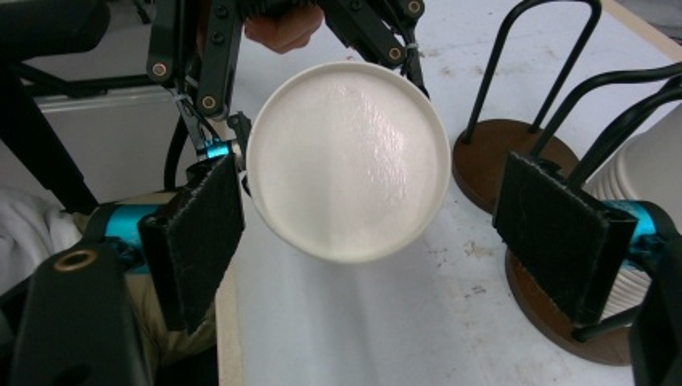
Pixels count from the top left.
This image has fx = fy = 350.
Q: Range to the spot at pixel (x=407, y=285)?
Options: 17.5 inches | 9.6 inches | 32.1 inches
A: 9.6 inches
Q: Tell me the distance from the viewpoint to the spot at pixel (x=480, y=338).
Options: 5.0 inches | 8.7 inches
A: 8.7 inches
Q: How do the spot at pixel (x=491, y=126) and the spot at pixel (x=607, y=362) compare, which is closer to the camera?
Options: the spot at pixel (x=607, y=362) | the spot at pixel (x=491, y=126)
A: the spot at pixel (x=607, y=362)
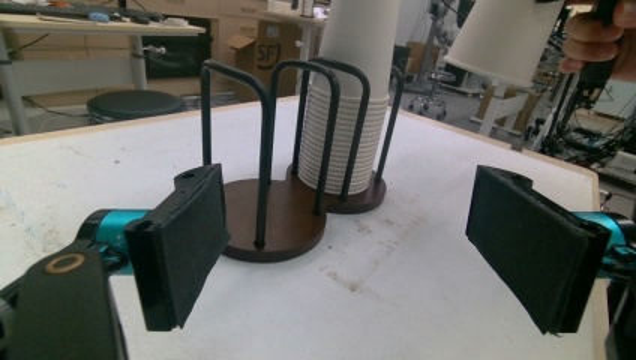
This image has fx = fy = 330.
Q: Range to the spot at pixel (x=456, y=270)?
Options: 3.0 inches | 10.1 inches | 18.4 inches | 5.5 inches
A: 10.1 inches
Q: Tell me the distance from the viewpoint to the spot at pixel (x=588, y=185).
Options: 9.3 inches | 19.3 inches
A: 19.3 inches
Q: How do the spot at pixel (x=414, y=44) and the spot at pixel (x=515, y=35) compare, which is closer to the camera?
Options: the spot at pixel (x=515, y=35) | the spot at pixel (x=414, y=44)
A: the spot at pixel (x=515, y=35)
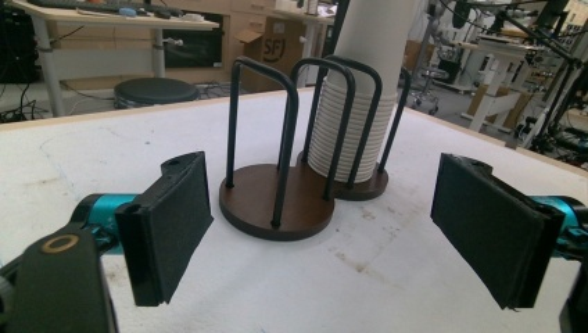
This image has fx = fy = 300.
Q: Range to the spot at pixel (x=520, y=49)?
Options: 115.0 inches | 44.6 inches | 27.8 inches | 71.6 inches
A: 71.6 inches
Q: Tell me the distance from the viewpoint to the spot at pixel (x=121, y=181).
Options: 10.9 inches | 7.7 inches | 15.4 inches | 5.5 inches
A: 10.9 inches
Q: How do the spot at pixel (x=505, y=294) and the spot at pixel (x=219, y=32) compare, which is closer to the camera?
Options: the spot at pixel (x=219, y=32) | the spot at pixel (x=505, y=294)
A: the spot at pixel (x=505, y=294)
